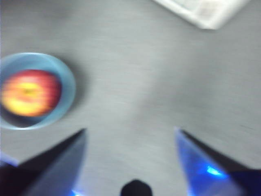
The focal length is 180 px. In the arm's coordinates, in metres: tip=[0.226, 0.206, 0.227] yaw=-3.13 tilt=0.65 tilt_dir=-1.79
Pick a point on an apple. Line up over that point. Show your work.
Apple: pixel (29, 92)
Where the gripper would land: (112, 140)
Error right in the image ≈ -0.126 m
Error up in the image ≈ 0.064 m
Image right, in the arm's axes = (cos(yaw), sin(yaw)) = (cos(-3.13), sin(-3.13)) = (-1.000, -0.012)
Image up, in the arm's axes = (-sin(yaw), cos(yaw)) = (0.012, -1.000)
Move = error right × image right + error up × image up = -0.126 × (-1.000, -0.012) + 0.064 × (0.012, -1.000) = (0.127, -0.062) m
Goal = tip + move = (0.226, 0.206) + (0.127, -0.062) = (0.353, 0.144) m
Distance to move = √(0.127² + (-0.062)²) = 0.141 m
Already lined up (within 0.02 m)? 0.141 ≥ 0.02, so no
